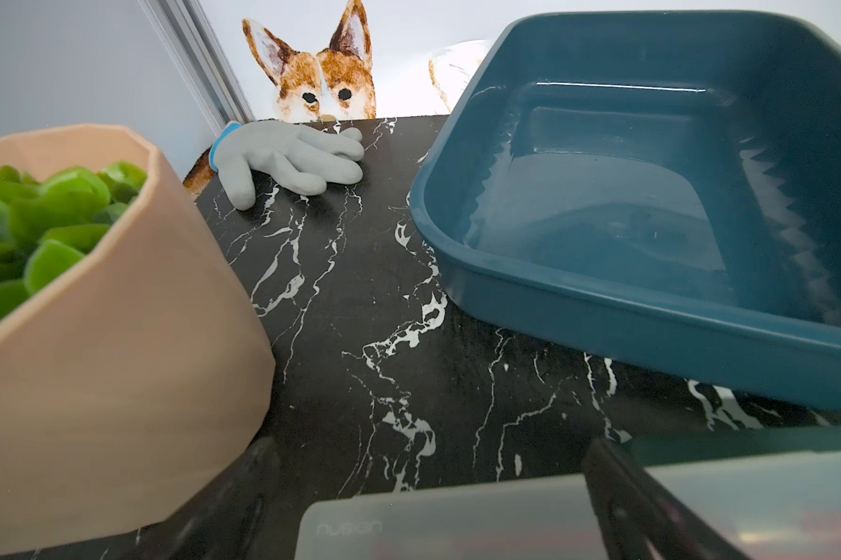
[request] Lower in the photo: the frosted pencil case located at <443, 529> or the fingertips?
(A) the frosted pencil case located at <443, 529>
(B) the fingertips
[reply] (A)
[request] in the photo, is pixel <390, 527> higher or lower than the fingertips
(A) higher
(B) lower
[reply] (B)
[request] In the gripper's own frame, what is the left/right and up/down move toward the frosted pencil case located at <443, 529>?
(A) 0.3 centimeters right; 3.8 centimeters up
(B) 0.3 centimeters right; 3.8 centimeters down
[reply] (B)
